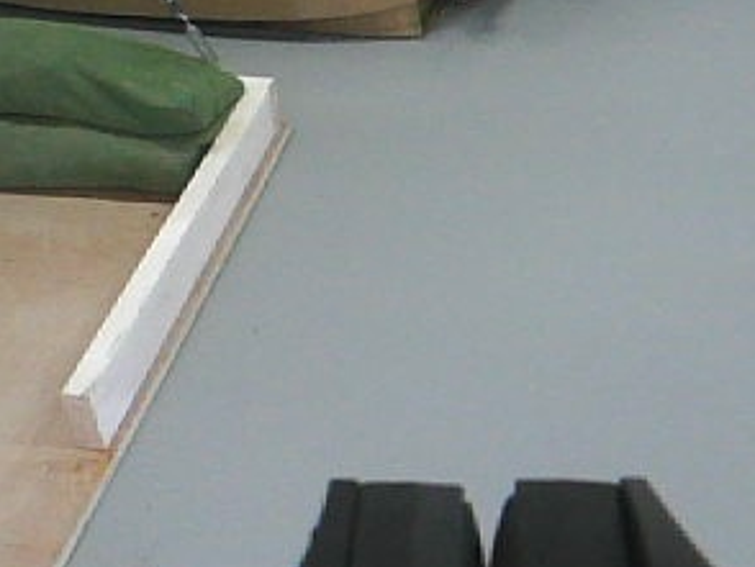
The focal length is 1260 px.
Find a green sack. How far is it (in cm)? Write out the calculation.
Location: (6, 65)
Endpoints: (47, 116), (56, 24)
Span in the image = √((56 − 47)² + (116 − 24)²) = 92 px
Actual span ≈ 12.9 cm
Distance from the camera = focal length × actual span ÷ span in the image = 1260 × 12.9 ÷ 92 = 176.7 cm
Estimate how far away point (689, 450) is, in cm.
132.4
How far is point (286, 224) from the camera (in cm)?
167.2
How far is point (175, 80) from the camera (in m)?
1.645
